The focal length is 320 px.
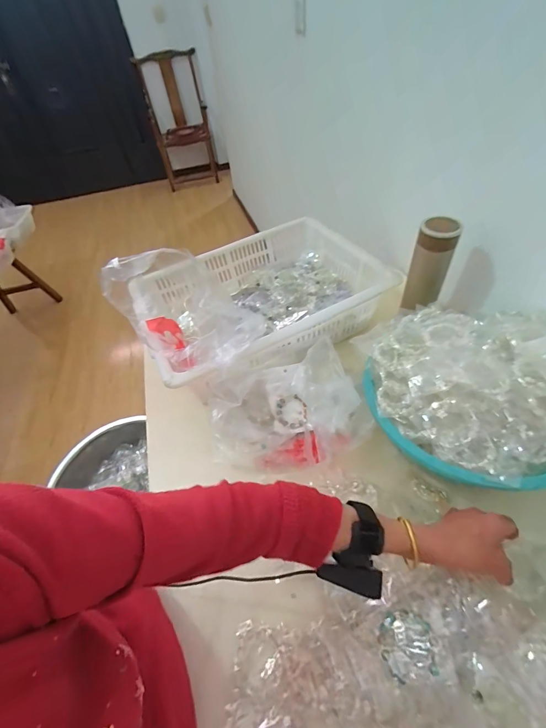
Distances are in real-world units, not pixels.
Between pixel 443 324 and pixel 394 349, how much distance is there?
3.35 inches

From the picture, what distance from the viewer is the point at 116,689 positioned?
227mm

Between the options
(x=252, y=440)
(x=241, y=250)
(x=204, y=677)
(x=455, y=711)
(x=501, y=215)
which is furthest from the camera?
(x=501, y=215)

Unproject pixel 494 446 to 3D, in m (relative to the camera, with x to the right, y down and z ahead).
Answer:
(0.279, 0.104, 0.402)

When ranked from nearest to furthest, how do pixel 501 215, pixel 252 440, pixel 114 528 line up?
pixel 114 528 → pixel 252 440 → pixel 501 215

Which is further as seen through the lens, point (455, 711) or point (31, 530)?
point (455, 711)

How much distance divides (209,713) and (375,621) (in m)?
0.211

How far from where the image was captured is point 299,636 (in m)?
0.384

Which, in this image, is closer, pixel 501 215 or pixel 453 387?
pixel 453 387

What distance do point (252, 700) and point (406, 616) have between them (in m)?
0.197

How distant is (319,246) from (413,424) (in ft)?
1.894

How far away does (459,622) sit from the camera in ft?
1.186

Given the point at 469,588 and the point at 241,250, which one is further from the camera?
the point at 241,250

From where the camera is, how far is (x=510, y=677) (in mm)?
326

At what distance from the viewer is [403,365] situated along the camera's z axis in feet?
1.563

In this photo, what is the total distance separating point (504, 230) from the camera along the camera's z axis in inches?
35.95

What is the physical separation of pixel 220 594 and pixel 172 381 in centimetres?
31.3

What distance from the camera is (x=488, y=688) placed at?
316 millimetres

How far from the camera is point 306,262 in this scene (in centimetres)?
81.9

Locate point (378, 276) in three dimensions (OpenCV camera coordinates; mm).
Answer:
(226, -188, 686)

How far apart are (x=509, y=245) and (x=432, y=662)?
1.034m

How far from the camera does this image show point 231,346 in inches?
20.96

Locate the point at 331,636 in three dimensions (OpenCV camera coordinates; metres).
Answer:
(0.068, 0.317, 0.370)
